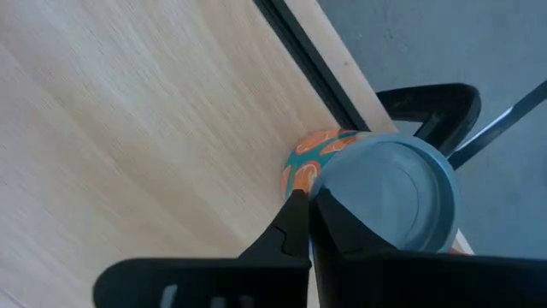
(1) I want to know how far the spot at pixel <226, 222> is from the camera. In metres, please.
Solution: around 0.159 m
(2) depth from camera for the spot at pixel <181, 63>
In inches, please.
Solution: around 5.7 in
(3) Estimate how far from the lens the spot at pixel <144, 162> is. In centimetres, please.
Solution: around 14.7 cm
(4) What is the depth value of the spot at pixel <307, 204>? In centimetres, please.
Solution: around 9.0 cm
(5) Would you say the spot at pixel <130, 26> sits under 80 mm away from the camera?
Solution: no
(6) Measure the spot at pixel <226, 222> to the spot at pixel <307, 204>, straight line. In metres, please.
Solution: around 0.082 m
